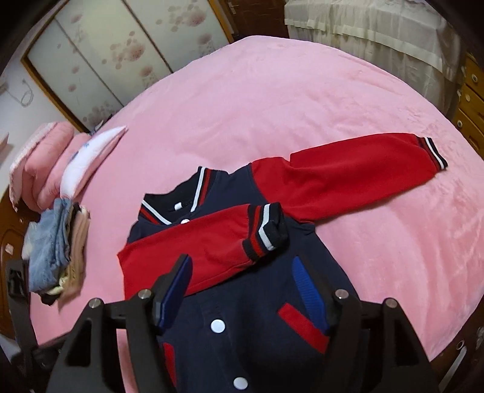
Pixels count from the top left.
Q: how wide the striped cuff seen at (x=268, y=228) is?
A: 4.5 centimetres.
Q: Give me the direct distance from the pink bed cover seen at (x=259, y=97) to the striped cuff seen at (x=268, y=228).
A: 33.7 centimetres.
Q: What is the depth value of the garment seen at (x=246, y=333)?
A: 16.8 centimetres.
